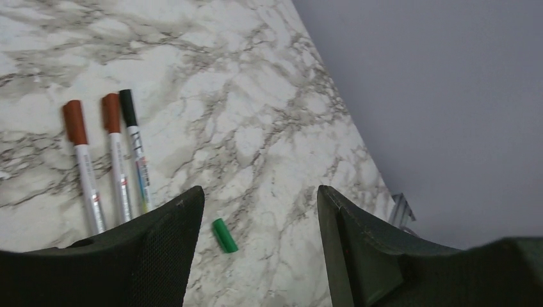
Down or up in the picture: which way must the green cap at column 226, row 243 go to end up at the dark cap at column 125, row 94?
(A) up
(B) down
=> A
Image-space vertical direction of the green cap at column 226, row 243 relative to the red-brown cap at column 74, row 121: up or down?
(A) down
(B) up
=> A
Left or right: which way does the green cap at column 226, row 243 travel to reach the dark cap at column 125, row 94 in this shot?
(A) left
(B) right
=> A
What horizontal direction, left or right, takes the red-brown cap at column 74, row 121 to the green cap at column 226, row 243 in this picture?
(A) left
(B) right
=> B
